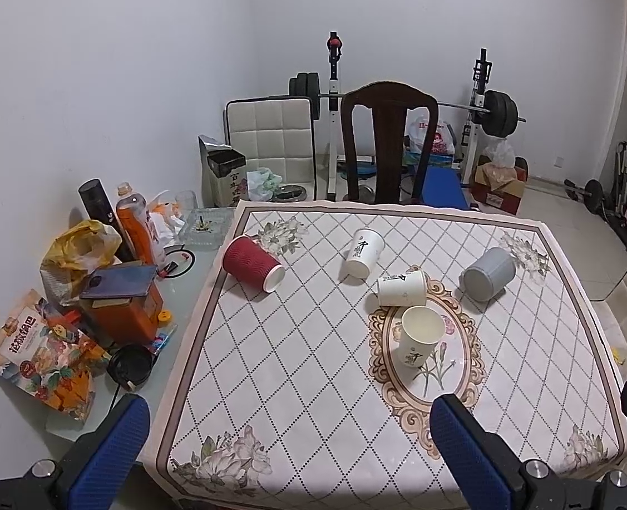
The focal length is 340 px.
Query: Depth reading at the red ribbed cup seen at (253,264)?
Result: roughly 655 millimeters
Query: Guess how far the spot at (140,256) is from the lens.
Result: roughly 698 millimeters
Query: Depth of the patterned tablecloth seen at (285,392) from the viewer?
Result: roughly 516 millimeters
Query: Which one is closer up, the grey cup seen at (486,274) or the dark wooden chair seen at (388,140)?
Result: the grey cup
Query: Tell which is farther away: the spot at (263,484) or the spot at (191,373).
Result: the spot at (191,373)
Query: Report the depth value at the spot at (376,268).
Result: roughly 730 millimeters
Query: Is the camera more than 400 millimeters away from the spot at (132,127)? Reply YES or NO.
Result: YES
